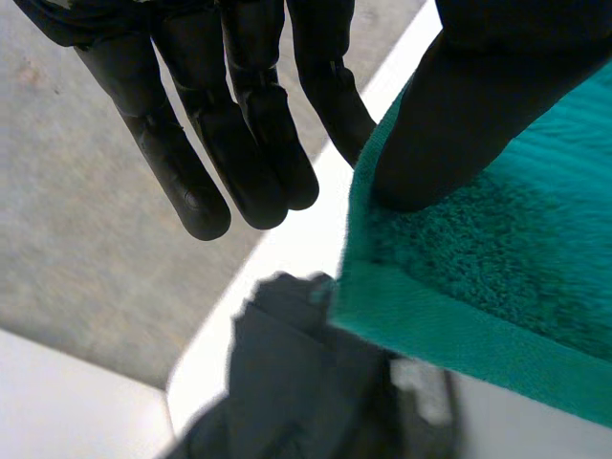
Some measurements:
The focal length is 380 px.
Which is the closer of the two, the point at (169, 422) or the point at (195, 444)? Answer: point at (195, 444)
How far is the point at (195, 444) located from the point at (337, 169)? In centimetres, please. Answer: 43.0
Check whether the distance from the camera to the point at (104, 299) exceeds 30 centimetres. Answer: yes
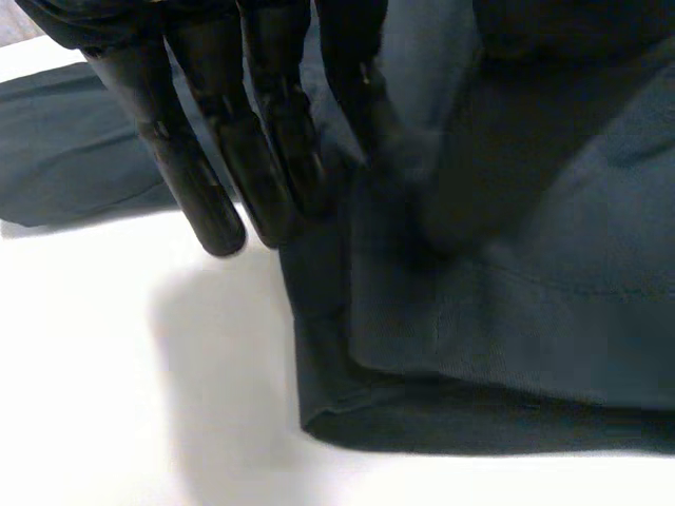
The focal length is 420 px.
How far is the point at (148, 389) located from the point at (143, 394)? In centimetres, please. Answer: 0.4
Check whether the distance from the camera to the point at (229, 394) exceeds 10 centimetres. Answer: yes
